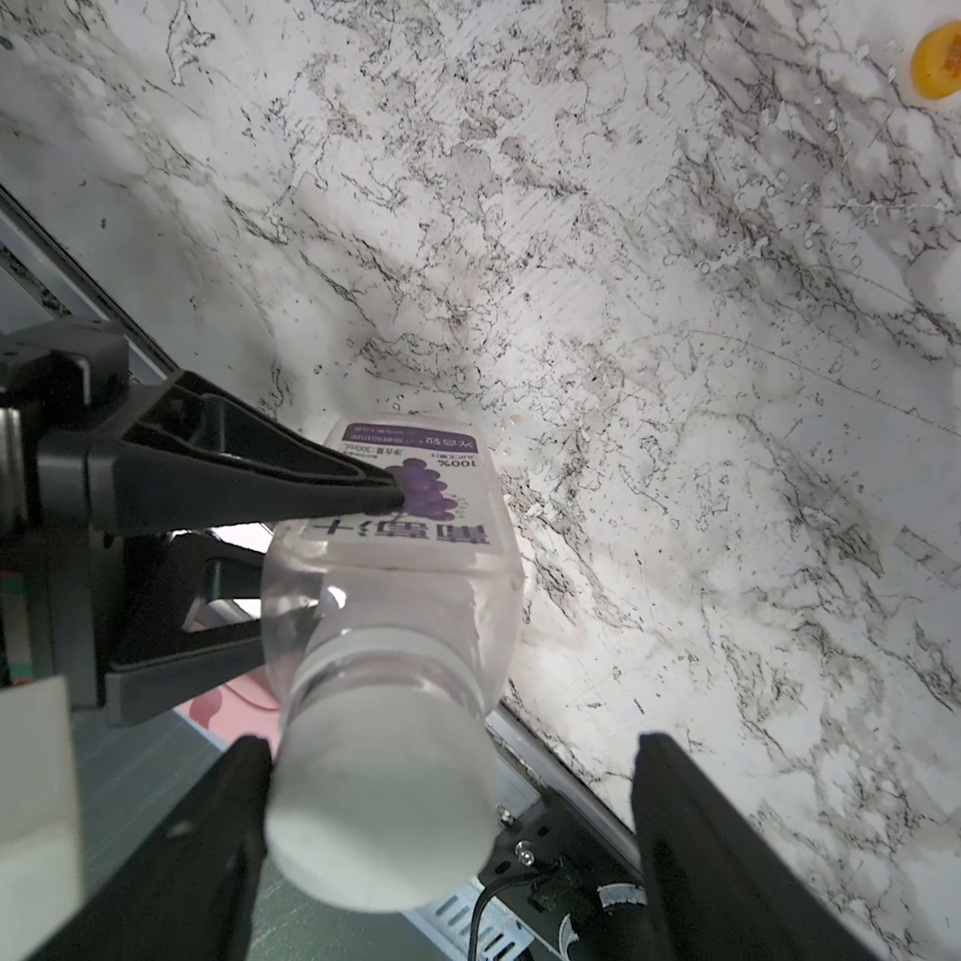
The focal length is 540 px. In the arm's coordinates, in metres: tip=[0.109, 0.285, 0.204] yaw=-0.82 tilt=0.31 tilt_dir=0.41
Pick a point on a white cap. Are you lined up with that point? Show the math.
White cap: pixel (382, 815)
Going straight down, the gripper lands at: (464, 773)
Error right in the picture ≈ -0.013 m
Error up in the picture ≈ 0.000 m
Picture right, in the arm's axes = (cos(yaw), sin(yaw)) = (cos(-0.82), sin(-0.82)) = (0.682, -0.731)
Picture up, in the arm's axes = (-sin(yaw), cos(yaw)) = (0.731, 0.682)
Move = error right · picture right + error up · picture up = -0.013 · (0.682, -0.731) + 0.000 · (0.731, 0.682) = (-0.009, 0.010) m
Goal = tip + move = (0.109, 0.285) + (-0.009, 0.010) = (0.100, 0.295) m
Distance to move = √((-0.009)² + 0.010²) = 0.013 m
Lined up (within 0.02 m)? 0.013 < 0.02, so yes
